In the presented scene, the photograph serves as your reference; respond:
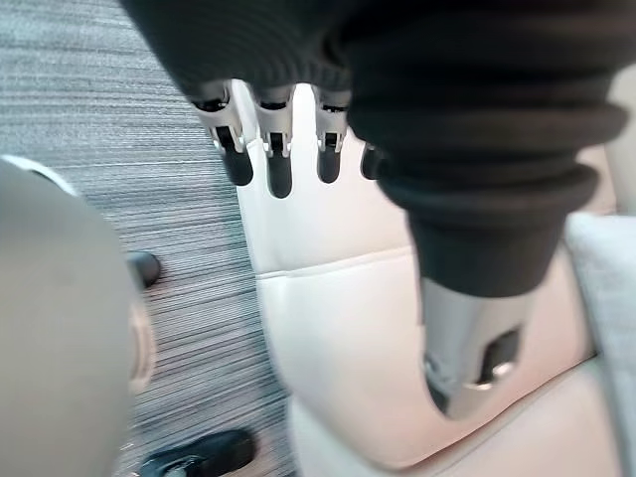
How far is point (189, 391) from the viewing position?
54.5 centimetres

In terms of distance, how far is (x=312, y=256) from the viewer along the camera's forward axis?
0.30m

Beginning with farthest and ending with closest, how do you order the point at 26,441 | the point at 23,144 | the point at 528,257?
the point at 23,144
the point at 26,441
the point at 528,257

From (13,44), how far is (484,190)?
2.544 ft

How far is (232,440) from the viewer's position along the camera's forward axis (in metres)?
0.56

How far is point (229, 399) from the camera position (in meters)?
0.57

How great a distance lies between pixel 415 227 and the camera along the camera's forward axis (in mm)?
67

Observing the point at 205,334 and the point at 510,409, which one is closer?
the point at 510,409

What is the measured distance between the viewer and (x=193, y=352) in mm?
556

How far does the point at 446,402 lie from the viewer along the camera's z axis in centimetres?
8.7

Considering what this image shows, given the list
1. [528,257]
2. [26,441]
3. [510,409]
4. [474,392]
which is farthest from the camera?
[510,409]

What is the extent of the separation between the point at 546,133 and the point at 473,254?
0.02 meters

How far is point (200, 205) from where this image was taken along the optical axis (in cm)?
58.7

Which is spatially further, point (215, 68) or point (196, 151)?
point (196, 151)

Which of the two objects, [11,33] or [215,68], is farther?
[11,33]

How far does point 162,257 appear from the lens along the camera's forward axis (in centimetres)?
55.0

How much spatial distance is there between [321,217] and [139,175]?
432mm

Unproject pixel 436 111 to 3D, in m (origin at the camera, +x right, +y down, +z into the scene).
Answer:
(0.018, -0.022, 0.049)

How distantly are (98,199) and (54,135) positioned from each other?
4.84 inches

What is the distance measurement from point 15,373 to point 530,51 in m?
0.20

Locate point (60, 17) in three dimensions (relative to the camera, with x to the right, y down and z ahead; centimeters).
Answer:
(-47.0, -40.6, 52.5)

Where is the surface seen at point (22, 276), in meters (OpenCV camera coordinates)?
(-0.143, 0.014, 0.142)

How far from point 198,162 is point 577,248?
64.0cm
